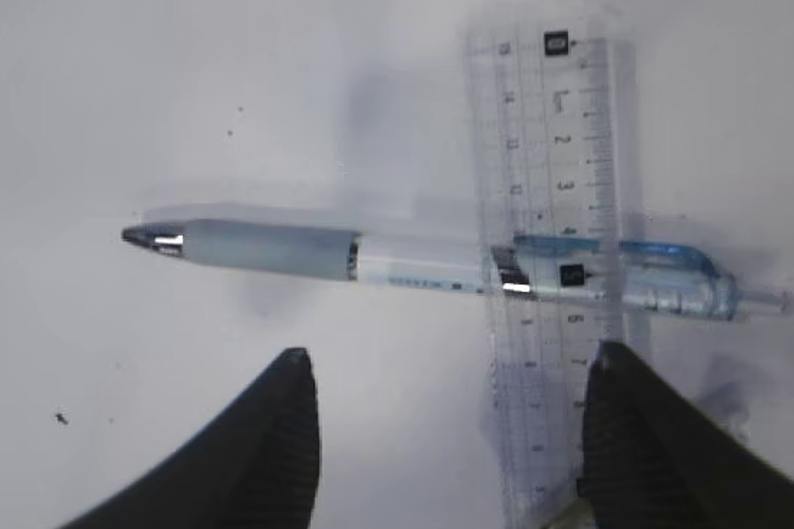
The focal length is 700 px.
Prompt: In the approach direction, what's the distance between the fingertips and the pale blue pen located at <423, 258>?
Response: 4.3 cm

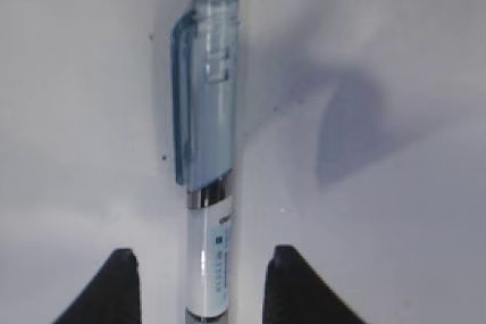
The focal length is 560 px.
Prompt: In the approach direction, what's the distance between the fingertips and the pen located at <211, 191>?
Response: 2.2 cm

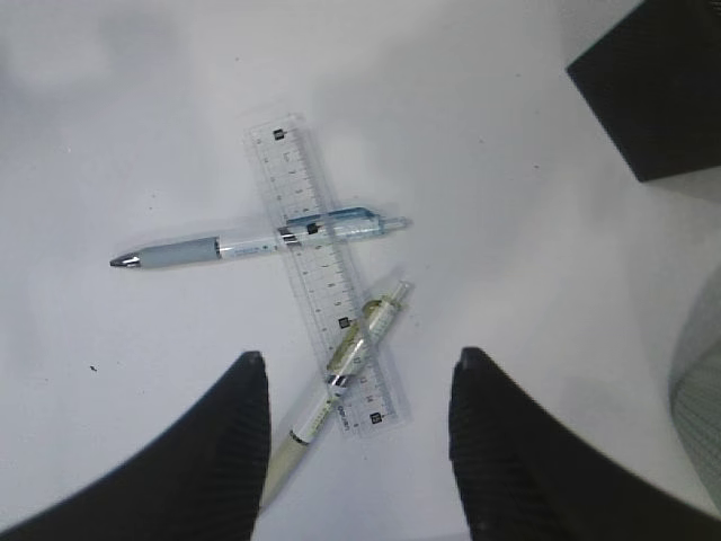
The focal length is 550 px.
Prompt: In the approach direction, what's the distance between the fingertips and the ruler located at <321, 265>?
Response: 16.0 cm

